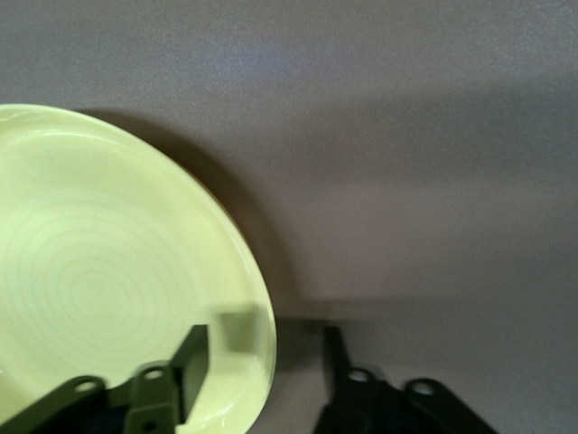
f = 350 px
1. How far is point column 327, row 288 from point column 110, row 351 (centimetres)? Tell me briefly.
Point column 327, row 288 and point column 110, row 351 are 11.6 centimetres apart.
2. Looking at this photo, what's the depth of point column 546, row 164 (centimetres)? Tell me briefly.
From where the picture was taken, point column 546, row 164 is about 12.3 centimetres away.
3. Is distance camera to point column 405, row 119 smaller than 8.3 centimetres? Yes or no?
No
